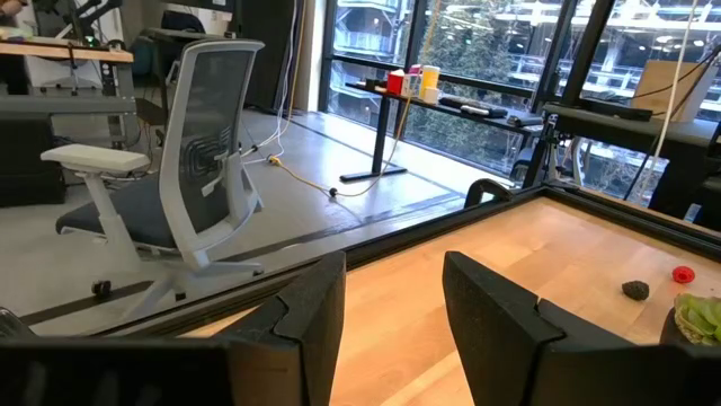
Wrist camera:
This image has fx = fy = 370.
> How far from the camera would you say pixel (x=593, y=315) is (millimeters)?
412
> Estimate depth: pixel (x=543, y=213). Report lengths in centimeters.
67.7
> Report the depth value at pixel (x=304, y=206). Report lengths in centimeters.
265.6
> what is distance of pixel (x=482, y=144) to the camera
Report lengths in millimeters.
3745
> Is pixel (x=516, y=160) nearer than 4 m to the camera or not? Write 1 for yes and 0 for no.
1
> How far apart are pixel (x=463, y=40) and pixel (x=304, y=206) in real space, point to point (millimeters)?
2477
